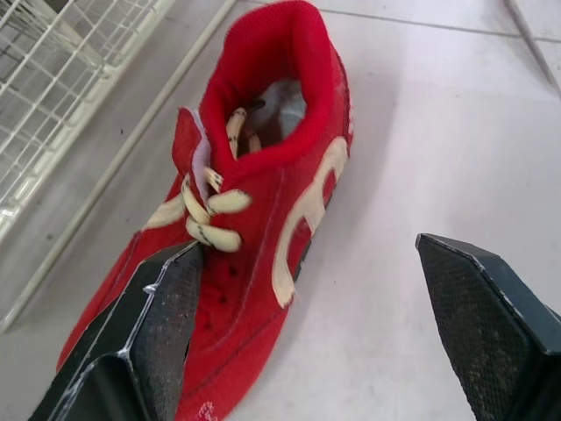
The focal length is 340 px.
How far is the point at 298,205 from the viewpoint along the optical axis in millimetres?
105

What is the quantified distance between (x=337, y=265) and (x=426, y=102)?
0.276ft

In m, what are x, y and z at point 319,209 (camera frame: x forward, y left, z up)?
(0.118, -0.014, 0.001)

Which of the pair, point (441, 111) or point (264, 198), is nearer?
point (264, 198)

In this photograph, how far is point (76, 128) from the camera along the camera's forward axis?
0.570ft

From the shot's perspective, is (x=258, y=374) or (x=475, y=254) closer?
(x=475, y=254)

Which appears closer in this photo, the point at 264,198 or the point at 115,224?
the point at 264,198

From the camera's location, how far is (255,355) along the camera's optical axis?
0.394ft

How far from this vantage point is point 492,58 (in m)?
0.153

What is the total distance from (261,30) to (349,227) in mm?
83

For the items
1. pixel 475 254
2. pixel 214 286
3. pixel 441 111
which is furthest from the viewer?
pixel 441 111

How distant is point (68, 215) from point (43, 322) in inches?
2.10

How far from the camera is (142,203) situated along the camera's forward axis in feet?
0.562

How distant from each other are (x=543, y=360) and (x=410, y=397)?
84 millimetres

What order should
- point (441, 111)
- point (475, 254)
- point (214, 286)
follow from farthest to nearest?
point (441, 111) → point (214, 286) → point (475, 254)

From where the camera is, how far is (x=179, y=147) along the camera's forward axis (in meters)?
0.111

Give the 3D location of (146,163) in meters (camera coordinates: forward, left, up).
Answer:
(0.176, 0.068, 0.025)

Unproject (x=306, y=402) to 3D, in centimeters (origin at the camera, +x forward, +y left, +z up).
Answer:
(13.4, -1.1, -7.5)

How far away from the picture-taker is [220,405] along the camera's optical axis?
12.0 centimetres

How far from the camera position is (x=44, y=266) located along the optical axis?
17.3cm

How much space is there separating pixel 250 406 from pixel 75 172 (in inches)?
5.71

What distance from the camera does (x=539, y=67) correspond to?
0.147 metres
